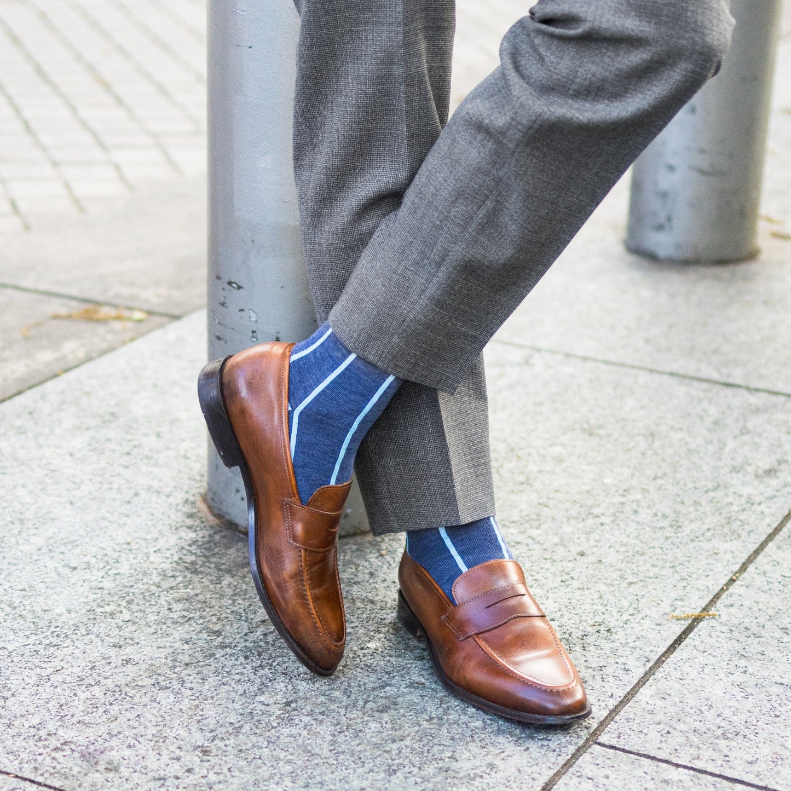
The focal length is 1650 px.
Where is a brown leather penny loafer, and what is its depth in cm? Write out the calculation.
Position in the image: (278, 504)
Opposite edges: (236, 354), (328, 675)
Size in pixels = sqrt((328 - 236)^2 + (675 - 354)^2) = 334 px
Actual size ≈ 27.3 cm
Depth = focal length * actual size / size in pixels = 1650 * 27.3 / 334 = 134.9 cm
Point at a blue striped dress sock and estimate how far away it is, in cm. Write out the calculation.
Position in the image: (332, 409)
Opposite edges: (306, 501), (328, 325)
Size in pixels = sqrt((328 - 306)^2 + (501 - 325)^2) = 177 px
Actual size ≈ 14.3 cm
Depth = focal length * actual size / size in pixels = 1650 * 14.3 / 177 = 133.3 cm
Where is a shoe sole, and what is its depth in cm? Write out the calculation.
Position in the image: (231, 461)
Opposite edges: (205, 366), (316, 675)
Size in pixels = sqrt((316 - 205)^2 + (675 - 366)^2) = 328 px
Actual size ≈ 27.6 cm
Depth = focal length * actual size / size in pixels = 1650 * 27.6 / 328 = 138.8 cm
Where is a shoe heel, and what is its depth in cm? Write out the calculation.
Position in the image: (218, 414)
Opposite edges: (206, 365), (230, 467)
Size in pixels = sqrt((230 - 206)^2 + (467 - 365)^2) = 105 px
Actual size ≈ 8.9 cm
Depth = focal length * actual size / size in pixels = 1650 * 8.9 / 105 = 139.9 cm
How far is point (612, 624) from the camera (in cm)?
143.4
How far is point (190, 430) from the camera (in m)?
1.789
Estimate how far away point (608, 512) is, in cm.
162.5
